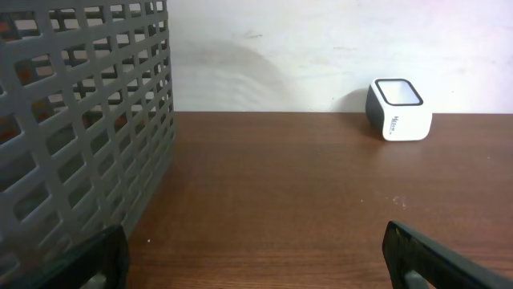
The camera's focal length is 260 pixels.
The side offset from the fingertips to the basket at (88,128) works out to 13 cm left.
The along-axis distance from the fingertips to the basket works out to 12 cm.
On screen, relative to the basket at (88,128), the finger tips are lower.
